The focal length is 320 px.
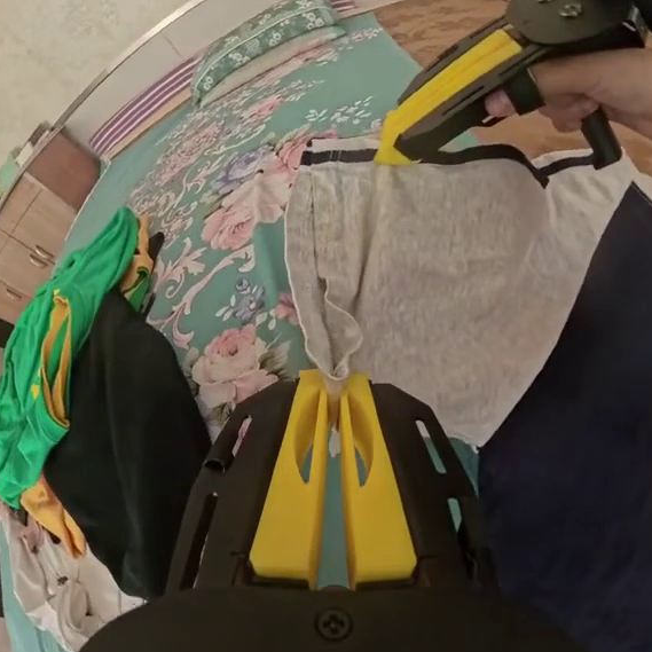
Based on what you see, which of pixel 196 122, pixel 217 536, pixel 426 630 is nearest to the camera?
pixel 426 630

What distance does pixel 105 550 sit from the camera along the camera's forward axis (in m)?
0.215

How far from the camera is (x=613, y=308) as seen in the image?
0.580ft

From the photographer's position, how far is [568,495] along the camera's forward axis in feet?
0.472

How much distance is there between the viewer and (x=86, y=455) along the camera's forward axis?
0.290 meters

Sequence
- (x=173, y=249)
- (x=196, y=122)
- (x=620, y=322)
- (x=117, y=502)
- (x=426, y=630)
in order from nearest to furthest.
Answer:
(x=426, y=630), (x=620, y=322), (x=117, y=502), (x=173, y=249), (x=196, y=122)

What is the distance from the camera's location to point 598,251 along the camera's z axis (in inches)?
7.90

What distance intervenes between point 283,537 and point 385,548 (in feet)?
0.075

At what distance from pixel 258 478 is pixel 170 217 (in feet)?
1.873

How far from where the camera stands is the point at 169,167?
68.5 cm

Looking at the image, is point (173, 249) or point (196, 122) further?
point (196, 122)

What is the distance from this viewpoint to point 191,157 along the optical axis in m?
0.642

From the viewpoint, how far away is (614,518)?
0.403 ft

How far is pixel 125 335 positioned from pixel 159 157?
2.282ft

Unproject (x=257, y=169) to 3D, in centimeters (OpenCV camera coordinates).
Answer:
(-10.4, -24.0, 46.2)

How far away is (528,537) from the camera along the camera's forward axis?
0.144 meters

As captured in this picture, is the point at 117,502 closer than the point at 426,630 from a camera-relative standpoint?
No

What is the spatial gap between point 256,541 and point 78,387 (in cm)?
43.0

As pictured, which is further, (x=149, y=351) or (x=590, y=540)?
(x=149, y=351)

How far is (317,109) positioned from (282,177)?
7.53 inches

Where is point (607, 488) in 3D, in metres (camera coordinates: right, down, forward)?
(0.174, 0.092, 0.133)

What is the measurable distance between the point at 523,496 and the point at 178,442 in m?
0.258

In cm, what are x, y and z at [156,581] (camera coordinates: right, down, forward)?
(-13.2, 18.4, 17.2)
